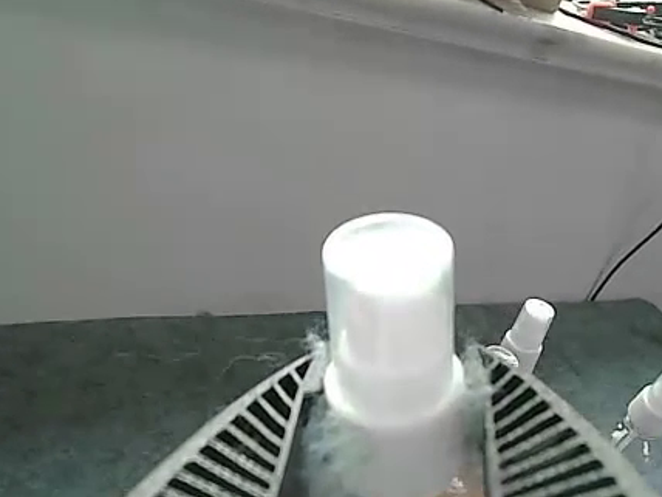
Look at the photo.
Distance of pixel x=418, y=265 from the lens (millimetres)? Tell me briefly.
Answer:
Roughly 100 millimeters.
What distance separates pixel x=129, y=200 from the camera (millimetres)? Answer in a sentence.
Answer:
It's 472 millimeters away.
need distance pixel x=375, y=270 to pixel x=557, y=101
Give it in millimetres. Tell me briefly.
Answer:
About 513 millimeters apart.
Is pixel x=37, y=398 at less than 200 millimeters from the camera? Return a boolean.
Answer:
False
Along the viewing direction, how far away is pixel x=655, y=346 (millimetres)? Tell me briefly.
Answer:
Estimated at 680 millimeters.
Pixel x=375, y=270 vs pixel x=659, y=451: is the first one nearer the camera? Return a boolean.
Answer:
True
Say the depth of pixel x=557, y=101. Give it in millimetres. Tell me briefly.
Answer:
About 565 millimeters from the camera.
